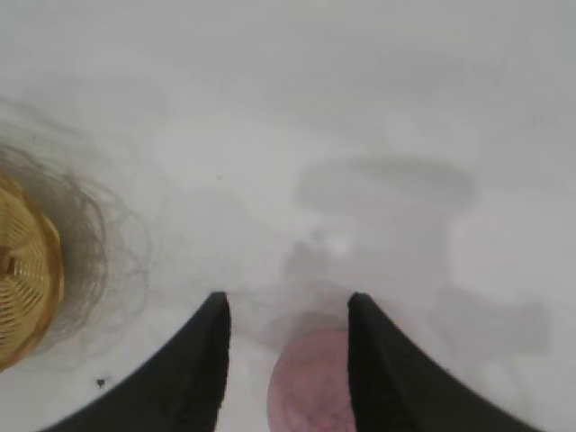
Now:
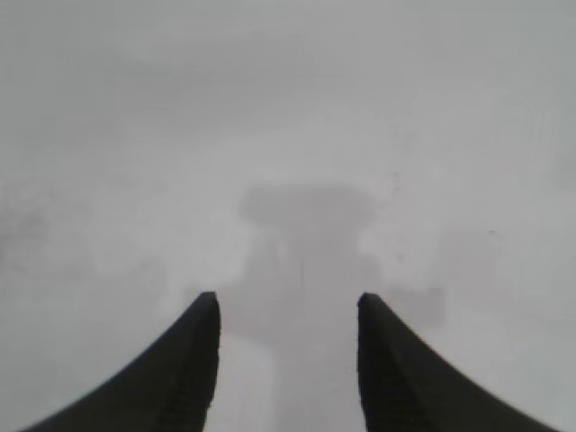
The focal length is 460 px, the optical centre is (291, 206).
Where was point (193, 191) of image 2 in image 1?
hidden
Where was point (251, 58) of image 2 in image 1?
[519, 217]
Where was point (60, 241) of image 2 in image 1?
hidden
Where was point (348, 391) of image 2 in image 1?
out of view
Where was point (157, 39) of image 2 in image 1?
[403, 142]
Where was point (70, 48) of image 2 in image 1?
[294, 111]
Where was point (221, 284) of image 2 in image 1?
out of view
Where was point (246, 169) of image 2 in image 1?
[450, 355]
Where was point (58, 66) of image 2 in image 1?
[271, 127]
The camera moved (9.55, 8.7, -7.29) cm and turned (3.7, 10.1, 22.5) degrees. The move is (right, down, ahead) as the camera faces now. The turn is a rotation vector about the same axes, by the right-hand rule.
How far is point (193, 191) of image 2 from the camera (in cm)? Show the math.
Match in image 1: hidden, so can't triangulate
Depth by eye ≈ 31.6 cm
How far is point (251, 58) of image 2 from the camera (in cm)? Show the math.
Match in image 1: (519, 217)
Lens distortion: small
Without the rotation = (519, 217) rotated by (-3.7, -10.1, -22.5) degrees = (420, 177)
Shift in x = 420 - 251 = 169 px
Pixels from centre = 420 - 291 = 129 px
Depth = (focal length * move right - pixels from centre * move ahead) / shift = (460 * 9.55 - 129 * (-7.29)) / 169 = (4393 - (-940.41)) / 169 = 5333.41 / 169 = 31.6 cm
